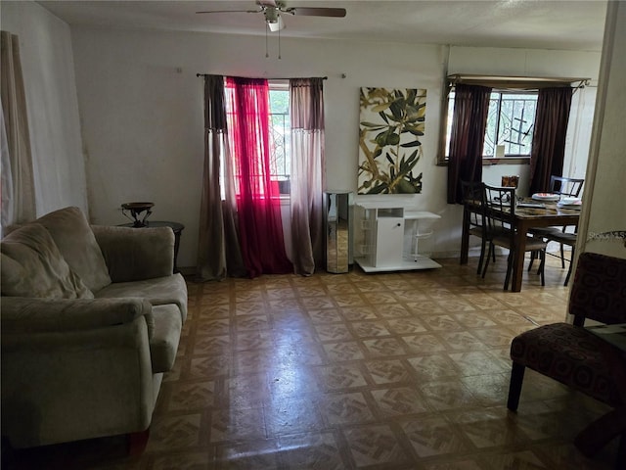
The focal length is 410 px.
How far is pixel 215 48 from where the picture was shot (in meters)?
3.98

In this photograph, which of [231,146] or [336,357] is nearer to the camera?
[336,357]

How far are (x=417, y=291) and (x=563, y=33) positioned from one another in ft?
9.40

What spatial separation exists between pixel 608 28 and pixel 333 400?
8.32 feet

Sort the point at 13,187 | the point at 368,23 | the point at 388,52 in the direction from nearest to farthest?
the point at 13,187 < the point at 368,23 < the point at 388,52

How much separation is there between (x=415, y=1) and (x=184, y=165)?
2560 millimetres

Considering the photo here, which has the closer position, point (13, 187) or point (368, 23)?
point (13, 187)

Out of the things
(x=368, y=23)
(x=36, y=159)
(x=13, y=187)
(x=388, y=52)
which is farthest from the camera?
(x=388, y=52)

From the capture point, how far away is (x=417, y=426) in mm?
1970

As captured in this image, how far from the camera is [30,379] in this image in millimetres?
1599

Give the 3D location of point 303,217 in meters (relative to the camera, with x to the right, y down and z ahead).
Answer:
(-0.10, -0.18, 4.27)

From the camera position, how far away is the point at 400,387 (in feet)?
7.52

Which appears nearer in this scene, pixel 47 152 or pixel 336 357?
pixel 336 357

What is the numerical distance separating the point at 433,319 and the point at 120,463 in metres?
2.30

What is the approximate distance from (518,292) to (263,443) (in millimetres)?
2902

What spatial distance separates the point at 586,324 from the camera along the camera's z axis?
2.61m

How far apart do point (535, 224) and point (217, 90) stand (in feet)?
10.5

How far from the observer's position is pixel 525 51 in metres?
4.56

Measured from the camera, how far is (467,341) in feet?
9.34

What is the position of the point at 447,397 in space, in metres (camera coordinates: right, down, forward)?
(0.73, 0.87, 2.21)

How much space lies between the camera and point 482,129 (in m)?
4.57

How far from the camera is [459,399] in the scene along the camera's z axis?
7.18 feet

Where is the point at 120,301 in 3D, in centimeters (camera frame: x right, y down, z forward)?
(-78, 27, 165)
